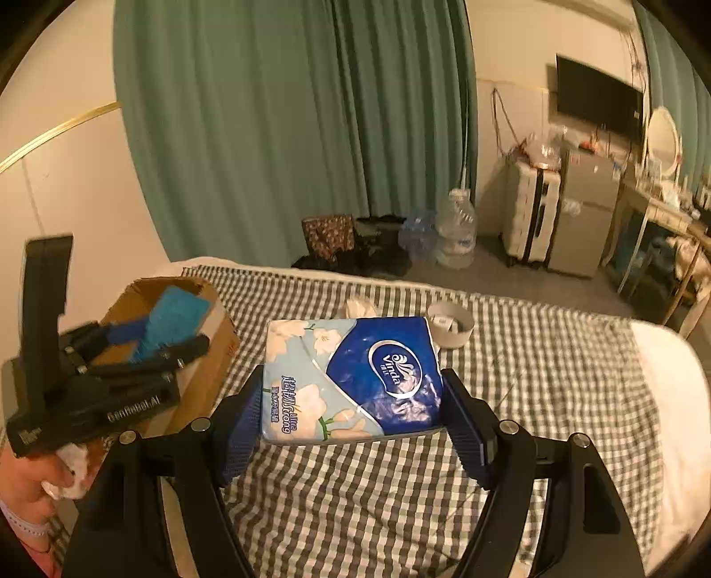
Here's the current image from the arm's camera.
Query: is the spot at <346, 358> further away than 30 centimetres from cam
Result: No.
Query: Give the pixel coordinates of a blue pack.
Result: <175, 315>
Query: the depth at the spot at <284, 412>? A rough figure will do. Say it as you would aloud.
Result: Nine centimetres.
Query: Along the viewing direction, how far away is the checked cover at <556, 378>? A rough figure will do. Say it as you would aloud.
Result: Thirty-one centimetres.
